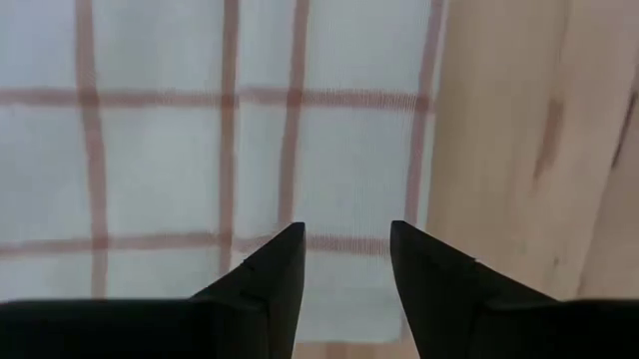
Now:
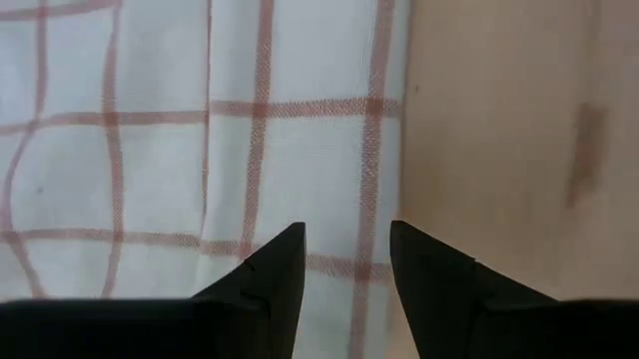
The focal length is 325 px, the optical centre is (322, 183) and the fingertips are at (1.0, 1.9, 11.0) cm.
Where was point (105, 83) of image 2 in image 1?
[78, 56]
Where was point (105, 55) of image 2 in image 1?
[75, 18]
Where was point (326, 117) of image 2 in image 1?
[370, 108]
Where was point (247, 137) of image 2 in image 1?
[280, 126]
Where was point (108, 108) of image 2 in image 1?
[84, 87]
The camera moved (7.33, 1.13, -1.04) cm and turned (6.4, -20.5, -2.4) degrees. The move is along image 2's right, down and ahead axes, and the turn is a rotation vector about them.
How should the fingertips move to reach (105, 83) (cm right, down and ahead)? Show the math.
Same point in image 1: (78, 56)
Lens distortion: small
Corrected for the turn = (78, 56) rotated by (-6.4, 20.5, 2.4) degrees = (235, 107)
Shift in x = 235 - 105 = 130 px
Pixels from centre = 235 - 322 = -87 px
Depth = (focal length * move right - pixels from centre * move ahead) / shift = (325 * 7.33 - (-87) * (-1.04)) / 130 = (2382.25 - 90.48) / 130 = 2291.77 / 130 = 17.6 cm
Right of the camera ~ -11.9 cm
Down from the camera ~ -5.5 cm
From the fingertips = (right, down, depth) - fingertips = (-11.9, -5.5, 17.6) - (1.0, 1.9, 11.0) = (-12.9, -7.4, 6.6) cm
If I closed now, would that point be between the fingertips? no
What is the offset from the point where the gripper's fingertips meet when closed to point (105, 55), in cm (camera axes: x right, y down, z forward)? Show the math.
Same point in image 1: (75, 18)
Lens distortion: small
Corrected for the turn = (75, 18) rotated by (-6.4, 20.5, 2.4) degrees = (235, 78)
Shift in x = 235 - 105 = 130 px
Pixels from centre = 235 - 322 = -87 px
Depth = (focal length * move right - pixels from centre * move ahead) / shift = (325 * 7.33 - (-87) * (-1.04)) / 130 = (2382.25 - 90.48) / 130 = 2291.77 / 130 = 17.6 cm
Right of the camera ~ -11.9 cm
Down from the camera ~ -7.0 cm
From the fingertips = (right, down, depth) - fingertips = (-11.9, -7.0, 17.6) - (1.0, 1.9, 11.0) = (-12.9, -8.9, 6.6) cm
If I closed now, would that point be between the fingertips? no
